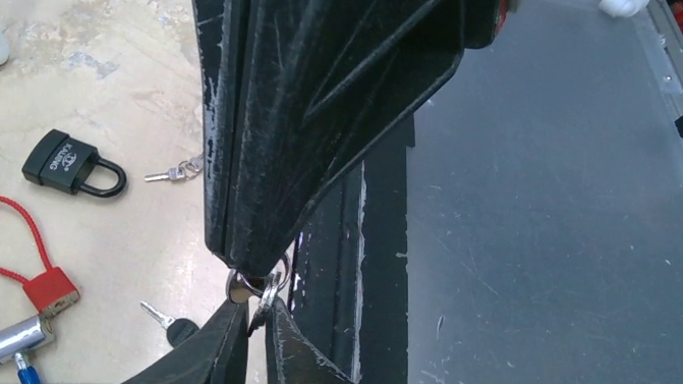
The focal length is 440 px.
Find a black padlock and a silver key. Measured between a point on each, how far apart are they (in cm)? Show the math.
Black padlock: at (64, 158), depth: about 41.3 cm
Silver key: at (163, 320), depth: about 38.2 cm
Gap across the image: about 17.9 cm
Depth gap = 41.3 - 38.2 = 3.1 cm
Distance = sqrt(gap across the image^2 + depth gap^2) = sqrt(17.9^2 + 3.1^2) = 18.2 cm
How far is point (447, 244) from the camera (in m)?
0.457
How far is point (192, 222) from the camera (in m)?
0.432
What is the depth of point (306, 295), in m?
0.411
